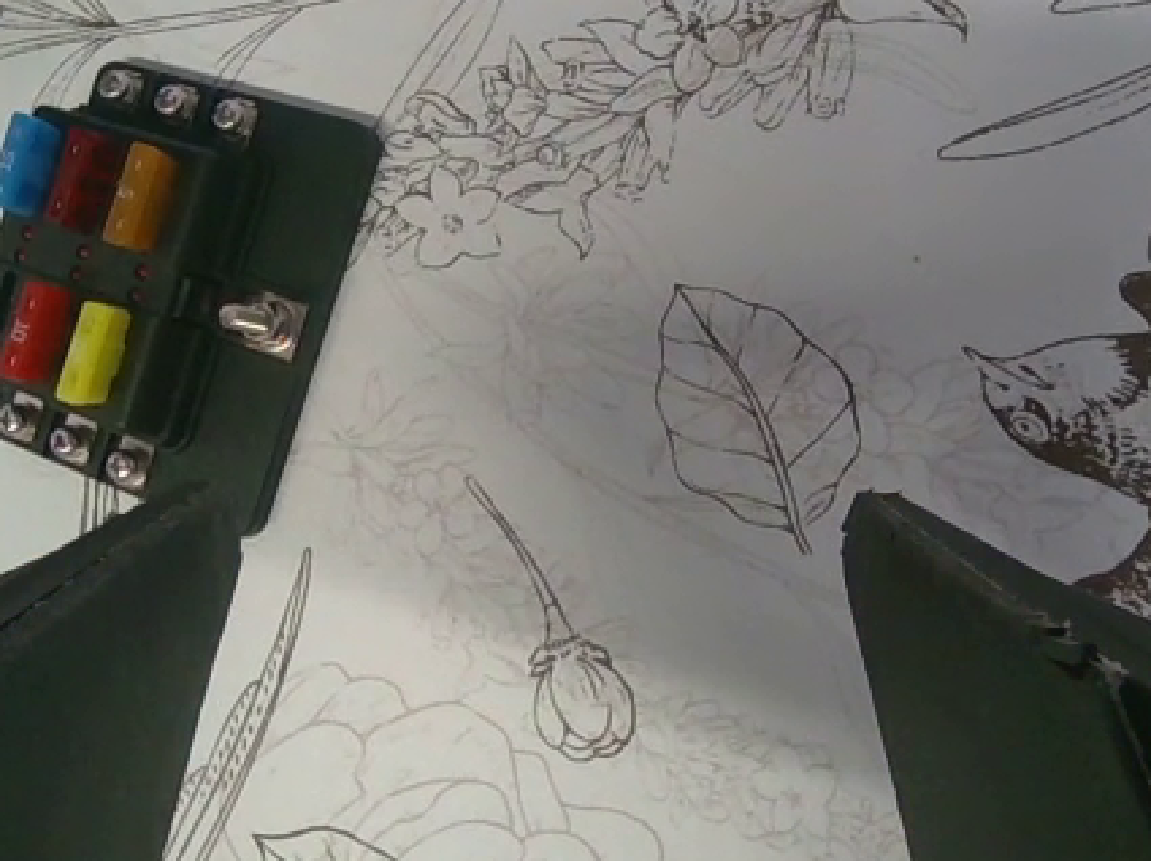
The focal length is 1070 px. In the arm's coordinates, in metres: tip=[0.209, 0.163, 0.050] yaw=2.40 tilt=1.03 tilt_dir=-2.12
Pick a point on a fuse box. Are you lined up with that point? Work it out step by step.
Fuse box: at (171, 255)
Spot straight below the gripper: (603, 514)
Error right in the image ≈ -0.077 m
Error up in the image ≈ 0.049 m
Image right, in the arm's axes = (cos(yaw), sin(yaw)) = (cos(2.40), sin(2.40)) = (-0.737, 0.675)
Image up, in the arm's axes = (-sin(yaw), cos(yaw)) = (-0.675, -0.737)
Move = error right × image right + error up × image up = -0.077 × (-0.737, 0.675) + 0.049 × (-0.675, -0.737) = (0.024, -0.088) m
Target = tip + move = (0.209, 0.163) + (0.024, -0.088) = (0.233, 0.075) m
Distance to move = √(0.024² + (-0.088)²) = 0.091 m
Lined up (within 0.02 m)? 0.091 ≥ 0.02, so no
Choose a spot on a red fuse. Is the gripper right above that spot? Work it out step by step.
Red fuse: at (39, 331)
Spot straight below the gripper: (603, 514)
Error right in the image ≈ -0.103 m
Error up in the image ≈ 0.035 m
Image right, in the arm's axes = (cos(yaw), sin(yaw)) = (cos(2.40), sin(2.40)) = (-0.737, 0.675)
Image up, in the arm's axes = (-sin(yaw), cos(yaw)) = (-0.675, -0.737)
Move = error right × image right + error up × image up = -0.103 × (-0.737, 0.675) + 0.035 × (-0.675, -0.737) = (0.052, -0.095) m
Target = tip + move = (0.209, 0.163) + (0.052, -0.095) = (0.261, 0.068) m
Distance to move = √(0.052² + (-0.095)²) = 0.108 m
Lined up (within 0.02 m)? 0.108 ≥ 0.02, so no
